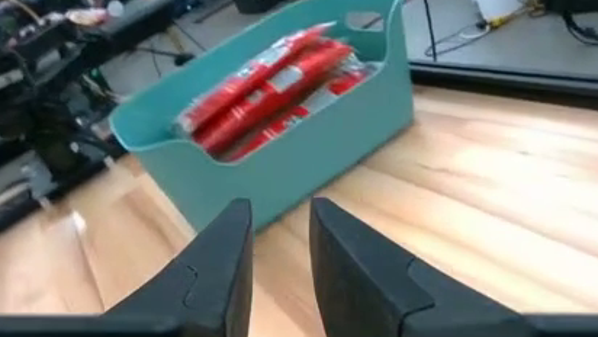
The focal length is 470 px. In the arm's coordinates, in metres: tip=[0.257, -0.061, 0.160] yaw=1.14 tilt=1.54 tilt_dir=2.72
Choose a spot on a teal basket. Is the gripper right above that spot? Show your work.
Teal basket: pixel (277, 176)
Where the gripper would land: below the image
Error right in the image ≈ -0.034 m
Error up in the image ≈ 0.251 m
Image right, in the arm's axes = (cos(yaw), sin(yaw)) = (cos(1.14), sin(1.14)) = (0.418, 0.909)
Image up, in the arm's axes = (-sin(yaw), cos(yaw)) = (-0.909, 0.418)
Move = error right × image right + error up × image up = -0.034 × (0.418, 0.909) + 0.251 × (-0.909, 0.418) = (-0.242, 0.074) m
New position = tip + move = (0.257, -0.061) + (-0.242, 0.074) = (0.015, 0.013) m
Distance to move = √((-0.242)² + 0.074²) = 0.253 m
Lined up (within 0.02 m)? 0.253 ≥ 0.02, so no
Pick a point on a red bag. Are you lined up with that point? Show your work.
Red bag: pixel (275, 58)
Where the gripper would land: below the image
Error right in the image ≈ 0.001 m
Error up in the image ≈ 0.340 m
Image right, in the arm's axes = (cos(yaw), sin(yaw)) = (cos(1.14), sin(1.14)) = (0.418, 0.909)
Image up, in the arm's axes = (-sin(yaw), cos(yaw)) = (-0.909, 0.418)
Move = error right × image right + error up × image up = 0.001 × (0.418, 0.909) + 0.340 × (-0.909, 0.418) = (-0.309, 0.143) m
New position = tip + move = (0.257, -0.061) + (-0.309, 0.143) = (-0.052, 0.082) m
Distance to move = √((-0.309)² + 0.143²) = 0.340 m
Lined up (within 0.02 m)? 0.340 ≥ 0.02, so no
